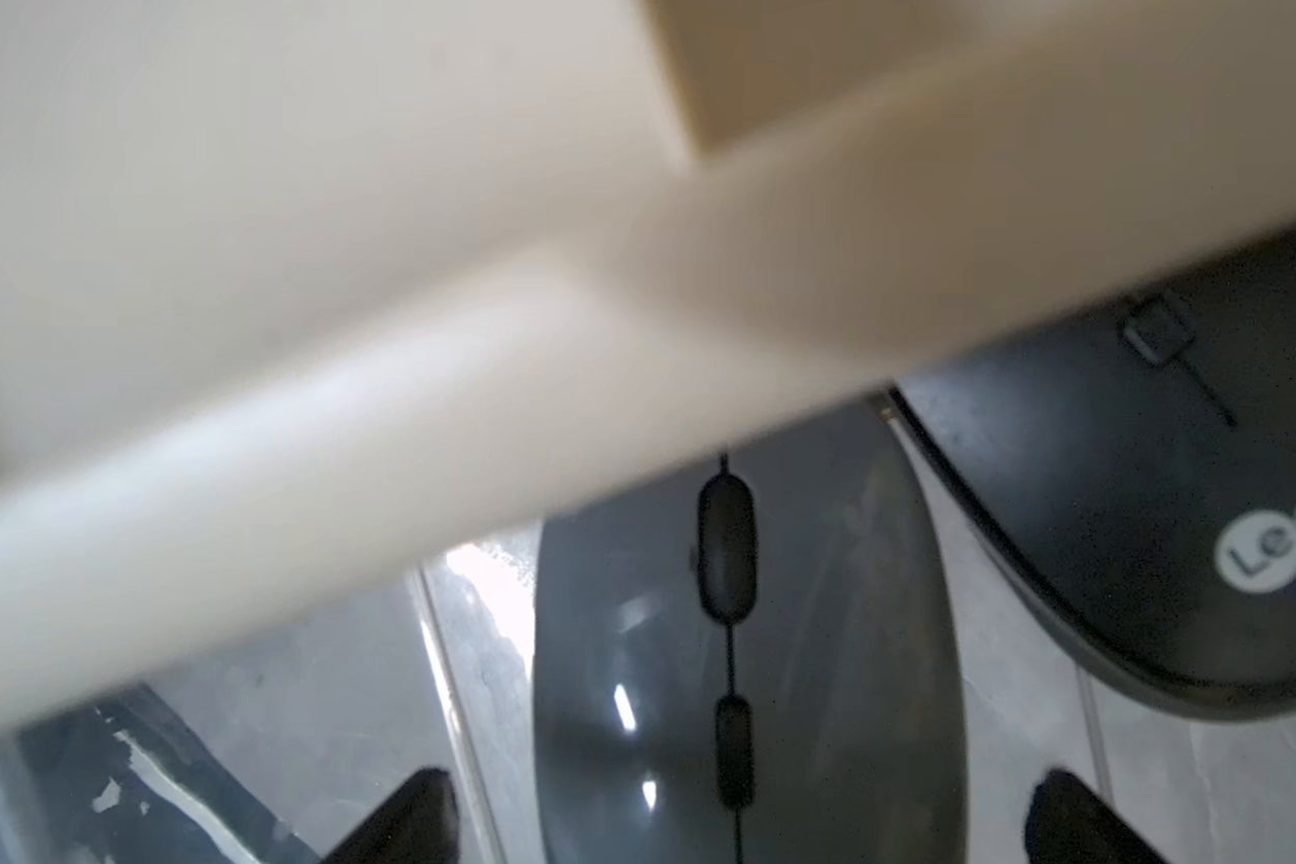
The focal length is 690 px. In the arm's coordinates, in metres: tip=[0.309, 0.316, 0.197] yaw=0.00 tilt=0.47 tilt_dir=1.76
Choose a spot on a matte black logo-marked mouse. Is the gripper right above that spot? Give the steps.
Matte black logo-marked mouse: pixel (1230, 494)
Going straight down, the gripper lands at: (785, 548)
Gap right in the image ≈ 0.058 m
Gap up in the image ≈ 0.042 m
Image right, in the arm's axes = (cos(yaw), sin(yaw)) = (cos(0.00), sin(0.00)) = (1.000, 0.000)
Image up, in the arm's axes = (-sin(yaw), cos(yaw)) = (0.000, 1.000)
Move = gap right × image right + gap up × image up = 0.058 × (1.000, 0.000) + 0.042 × (0.000, 1.000) = (0.058, 0.042) m
Goal = tip + move = (0.309, 0.316) + (0.058, 0.042) = (0.367, 0.358) m
Length of the move = √(0.058² + 0.042²) = 0.072 m
Lined up (within 0.02 m)? 0.072 ≥ 0.02, so no
